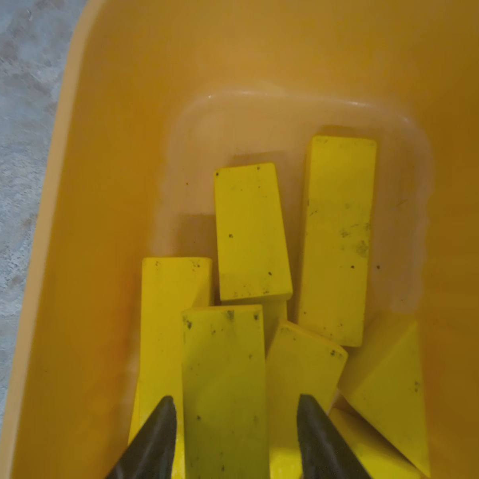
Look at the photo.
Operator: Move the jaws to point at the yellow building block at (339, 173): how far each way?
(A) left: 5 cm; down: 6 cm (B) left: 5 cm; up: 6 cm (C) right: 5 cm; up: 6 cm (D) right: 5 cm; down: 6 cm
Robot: (C) right: 5 cm; up: 6 cm
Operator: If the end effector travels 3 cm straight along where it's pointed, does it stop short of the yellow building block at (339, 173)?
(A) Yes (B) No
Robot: (A) Yes
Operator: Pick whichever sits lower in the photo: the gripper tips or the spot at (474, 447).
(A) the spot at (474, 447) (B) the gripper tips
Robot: (A) the spot at (474, 447)
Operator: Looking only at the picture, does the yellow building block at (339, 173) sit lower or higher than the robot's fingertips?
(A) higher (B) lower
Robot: (A) higher
